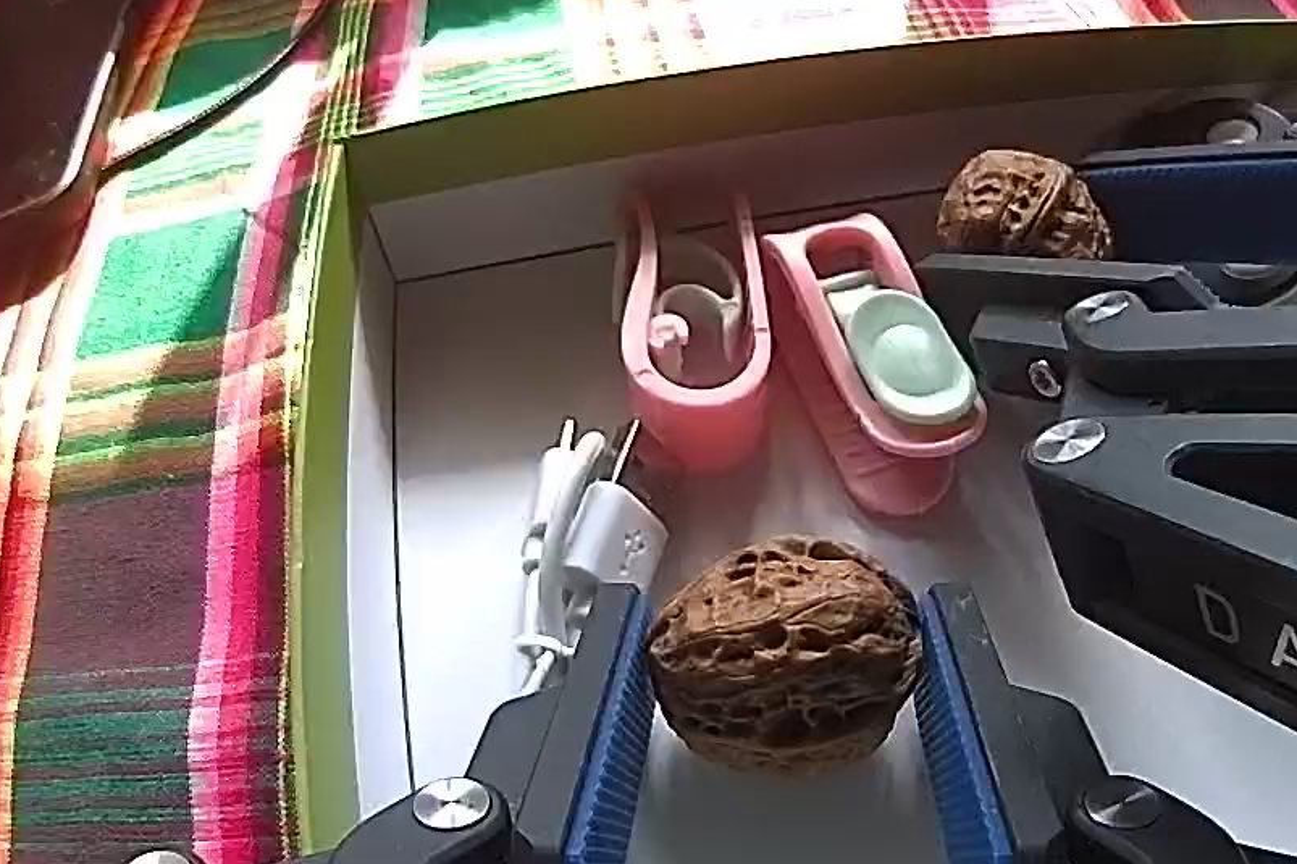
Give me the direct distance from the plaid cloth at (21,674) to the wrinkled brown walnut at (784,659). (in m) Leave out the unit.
0.128
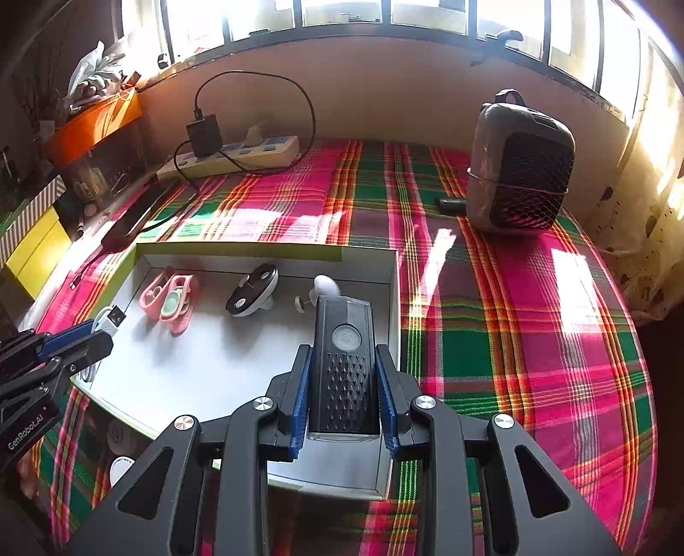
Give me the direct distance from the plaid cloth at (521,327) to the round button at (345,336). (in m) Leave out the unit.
0.148
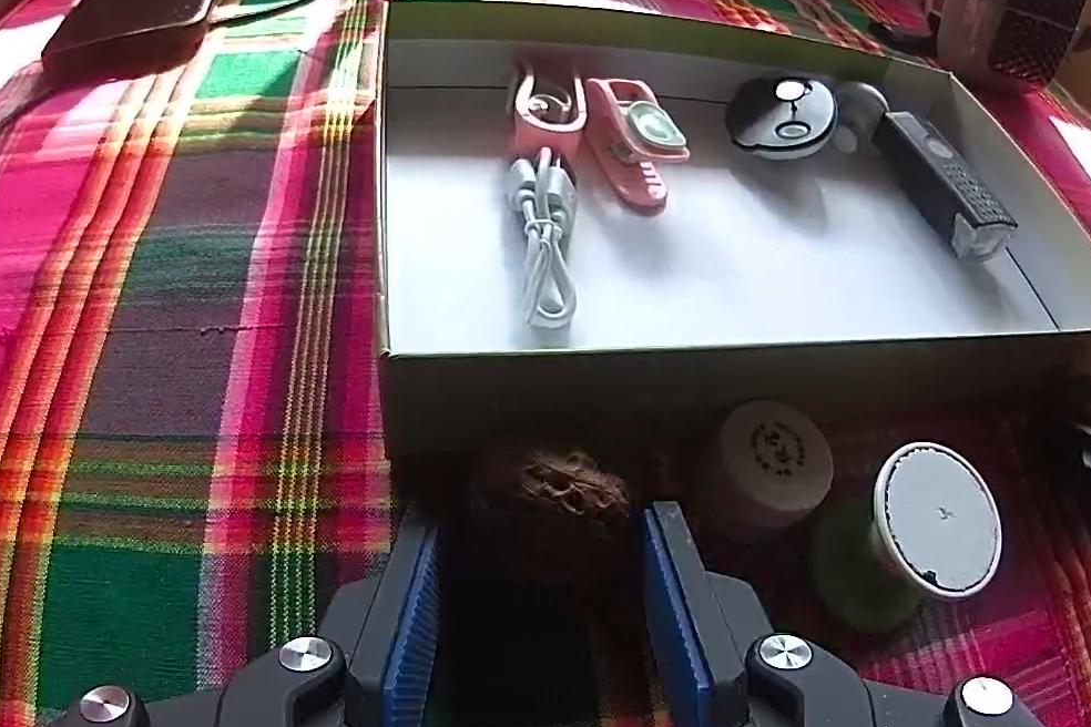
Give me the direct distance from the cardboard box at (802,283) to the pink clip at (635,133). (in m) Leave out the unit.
0.066
